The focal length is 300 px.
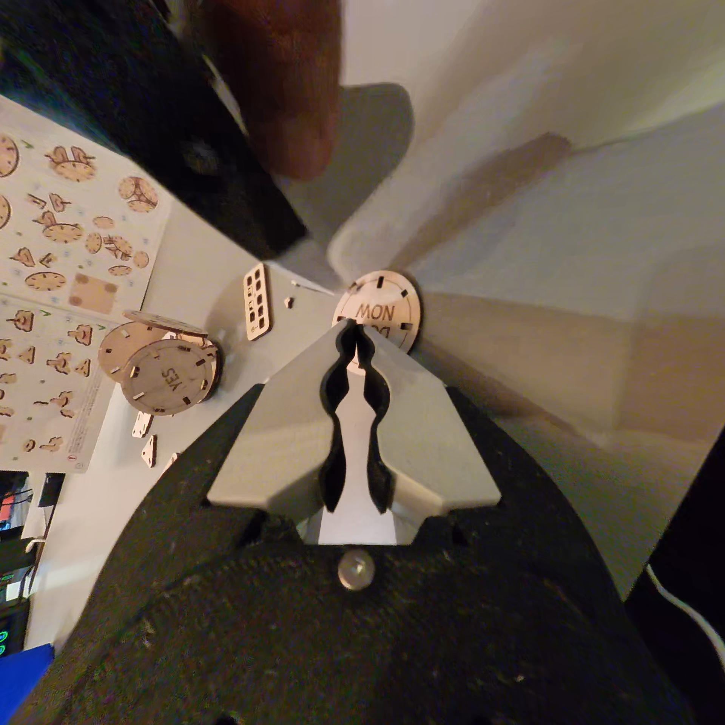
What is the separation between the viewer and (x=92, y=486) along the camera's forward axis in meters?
0.384

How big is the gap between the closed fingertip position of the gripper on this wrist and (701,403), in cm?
11.8

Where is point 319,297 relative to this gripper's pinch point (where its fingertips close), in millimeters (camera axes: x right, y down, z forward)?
(-26, -24, 29)

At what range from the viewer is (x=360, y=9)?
0.197 meters

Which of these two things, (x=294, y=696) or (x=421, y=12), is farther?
(x=421, y=12)

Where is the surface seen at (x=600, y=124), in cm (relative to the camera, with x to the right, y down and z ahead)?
(8.3, -8.3, 10.6)

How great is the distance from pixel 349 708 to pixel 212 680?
1.8 cm

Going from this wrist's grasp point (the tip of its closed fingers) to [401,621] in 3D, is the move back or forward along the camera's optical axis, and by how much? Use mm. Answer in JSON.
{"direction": "back", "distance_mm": 108}

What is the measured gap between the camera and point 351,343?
12.0 centimetres

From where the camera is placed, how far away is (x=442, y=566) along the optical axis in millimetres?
51

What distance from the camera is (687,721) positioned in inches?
1.58

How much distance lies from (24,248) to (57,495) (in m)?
0.392

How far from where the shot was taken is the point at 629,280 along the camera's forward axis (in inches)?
3.75

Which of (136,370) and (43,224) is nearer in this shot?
(136,370)

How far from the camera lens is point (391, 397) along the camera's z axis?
9.3 cm

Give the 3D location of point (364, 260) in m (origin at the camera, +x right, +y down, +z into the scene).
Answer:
(0.001, -0.055, 0.164)

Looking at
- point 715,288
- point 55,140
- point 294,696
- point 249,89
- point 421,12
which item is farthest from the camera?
point 55,140

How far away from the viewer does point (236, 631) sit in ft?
0.142

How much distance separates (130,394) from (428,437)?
0.193 m

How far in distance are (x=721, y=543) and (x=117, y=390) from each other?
1.657 ft

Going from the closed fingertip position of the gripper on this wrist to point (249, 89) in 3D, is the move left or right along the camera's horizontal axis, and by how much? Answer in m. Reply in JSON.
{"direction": "left", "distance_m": 0.023}

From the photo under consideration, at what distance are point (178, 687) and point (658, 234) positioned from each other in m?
0.149

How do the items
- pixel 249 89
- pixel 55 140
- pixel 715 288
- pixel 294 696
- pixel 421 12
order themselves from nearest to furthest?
pixel 294 696 → pixel 249 89 → pixel 715 288 → pixel 421 12 → pixel 55 140

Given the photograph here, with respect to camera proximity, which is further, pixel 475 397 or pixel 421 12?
pixel 421 12

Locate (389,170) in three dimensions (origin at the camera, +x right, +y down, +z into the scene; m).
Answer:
(0.009, -0.062, 0.097)

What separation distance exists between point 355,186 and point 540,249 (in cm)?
7.1

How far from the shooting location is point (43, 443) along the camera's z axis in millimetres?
332
